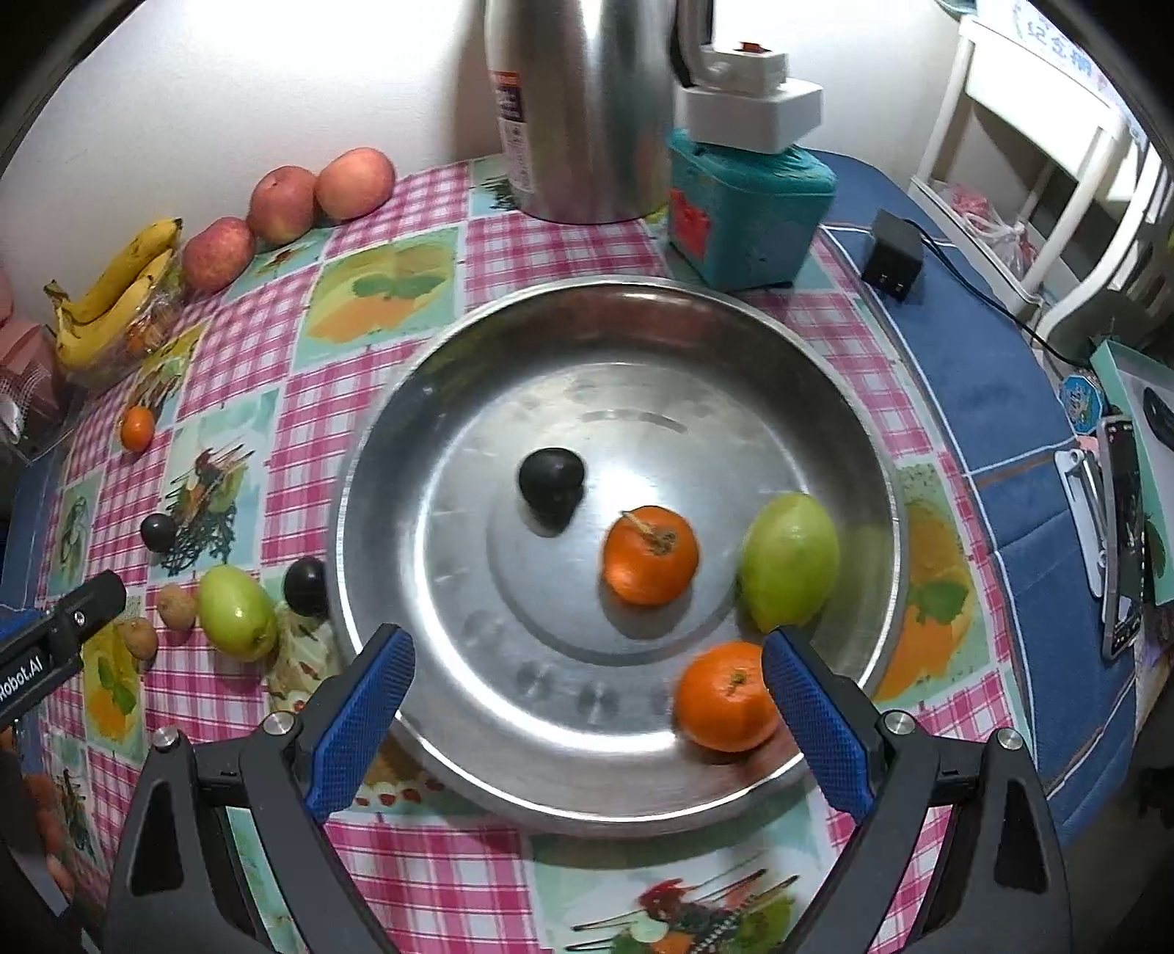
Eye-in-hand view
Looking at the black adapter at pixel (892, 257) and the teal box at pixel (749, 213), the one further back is the black adapter.
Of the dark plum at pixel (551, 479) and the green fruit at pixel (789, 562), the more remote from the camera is the dark plum.
